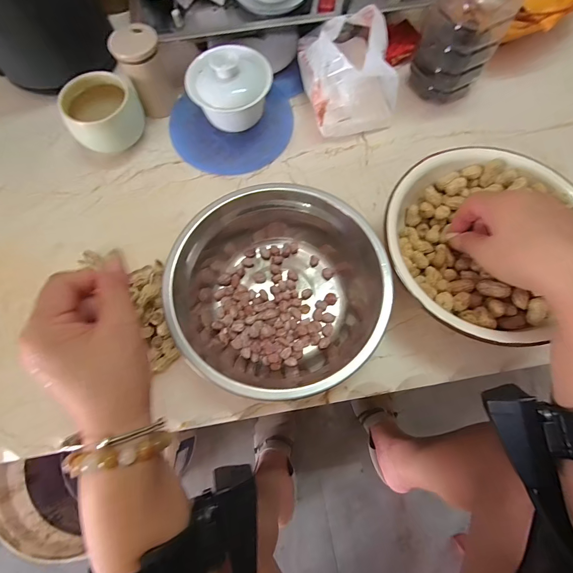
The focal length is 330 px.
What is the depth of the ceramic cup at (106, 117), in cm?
39.3
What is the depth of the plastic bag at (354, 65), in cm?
40.3
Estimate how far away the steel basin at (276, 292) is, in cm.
31.4
